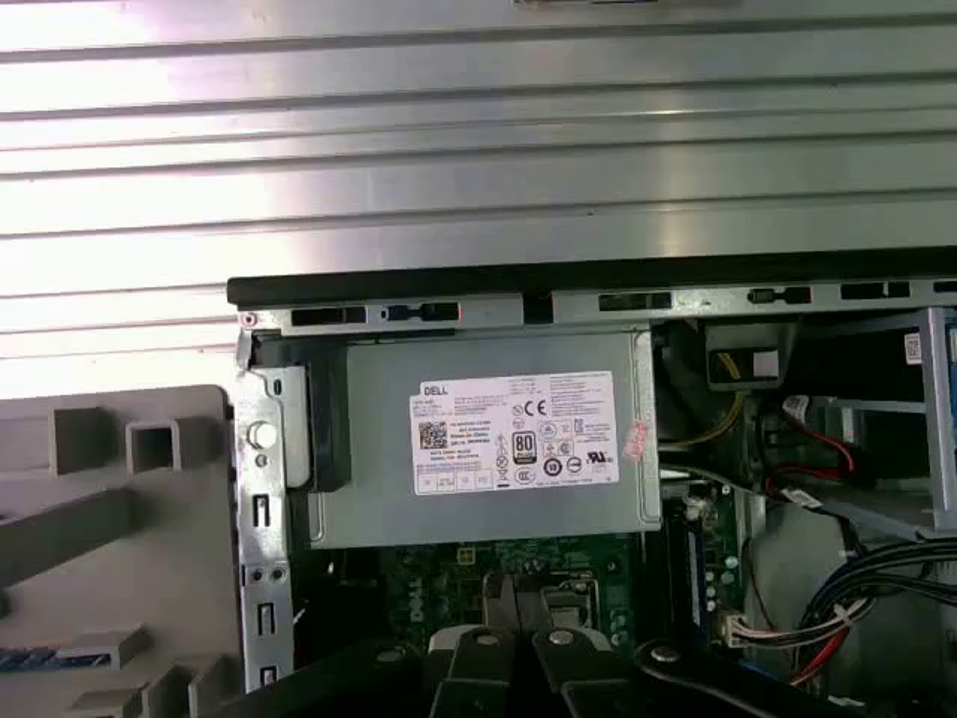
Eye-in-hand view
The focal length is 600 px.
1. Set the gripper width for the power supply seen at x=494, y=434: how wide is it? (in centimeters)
Just about 7.7 centimeters.
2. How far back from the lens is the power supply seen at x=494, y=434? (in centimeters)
That's 22.4 centimeters.
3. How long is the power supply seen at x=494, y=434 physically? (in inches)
It's about 4.4 inches long.
